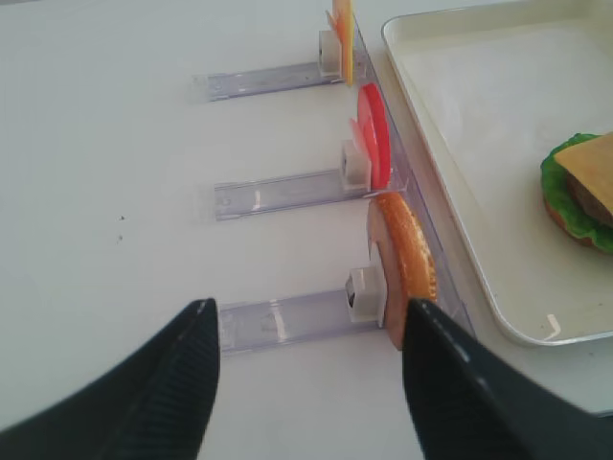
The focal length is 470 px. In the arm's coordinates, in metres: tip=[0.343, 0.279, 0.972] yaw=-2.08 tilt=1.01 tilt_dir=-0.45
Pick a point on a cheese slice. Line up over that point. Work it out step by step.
Cheese slice: at (588, 160)
Where the gripper would land: (339, 453)
Gap right in the picture ≈ 0.188 m
Gap up in the picture ≈ 0.176 m
Picture right, in the arm's axes = (cos(yaw), sin(yaw)) = (cos(-2.08), sin(-2.08)) = (-0.487, -0.873)
Picture up, in the arm's axes = (-sin(yaw), cos(yaw)) = (0.873, -0.487)
Move = gap right * picture right + gap up * picture up = 0.188 * (-0.487, -0.873) + 0.176 * (0.873, -0.487) = (0.062, -0.250) m
New position = tip + move = (0.343, 0.279) + (0.062, -0.250) = (0.405, 0.029) m
Length of the move = sqrt(0.062^2 + (-0.250)^2) = 0.258 m
Lined up before the move (within 0.02 m)? 0.258 >= 0.02, so no
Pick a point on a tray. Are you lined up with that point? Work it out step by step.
Tray: at (503, 80)
Where the gripper would land: (339, 453)
Gap right in the picture ≈ 0.178 m
Gap up in the picture ≈ 0.327 m
Picture right, in the arm's axes = (cos(yaw), sin(yaw)) = (cos(-2.08), sin(-2.08)) = (-0.487, -0.873)
Picture up, in the arm's axes = (-sin(yaw), cos(yaw)) = (0.873, -0.487)
Move = gap right * picture right + gap up * picture up = 0.178 * (-0.487, -0.873) + 0.327 * (0.873, -0.487) = (0.199, -0.315) m
New position = tip + move = (0.343, 0.279) + (0.199, -0.315) = (0.542, -0.036) m
Length of the move = sqrt(0.199^2 + (-0.315)^2) = 0.373 m
Lined up (within 0.02 m)? 0.373 >= 0.02, so no
